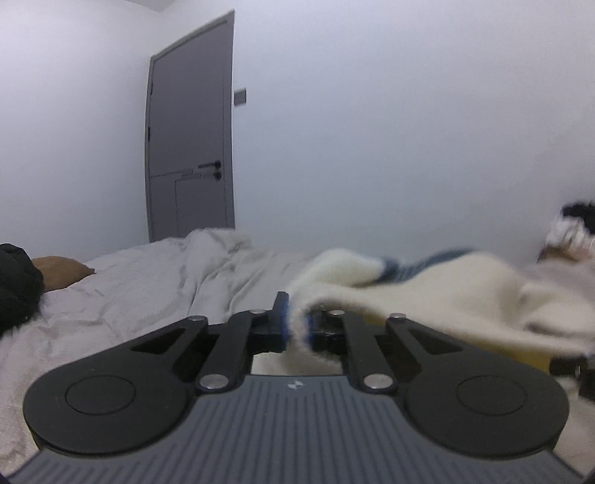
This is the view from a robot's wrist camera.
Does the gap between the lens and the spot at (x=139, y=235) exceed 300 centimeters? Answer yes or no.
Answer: No
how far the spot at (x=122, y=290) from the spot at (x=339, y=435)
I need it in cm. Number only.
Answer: 68
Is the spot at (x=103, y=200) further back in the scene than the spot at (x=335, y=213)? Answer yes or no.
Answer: Yes
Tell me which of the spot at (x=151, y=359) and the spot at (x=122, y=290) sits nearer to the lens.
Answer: spot at (x=151, y=359)
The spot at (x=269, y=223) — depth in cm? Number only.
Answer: 145
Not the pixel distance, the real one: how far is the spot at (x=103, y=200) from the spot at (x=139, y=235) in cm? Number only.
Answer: 41
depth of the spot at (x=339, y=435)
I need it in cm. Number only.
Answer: 5
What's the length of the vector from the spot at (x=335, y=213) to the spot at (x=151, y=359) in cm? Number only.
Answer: 123
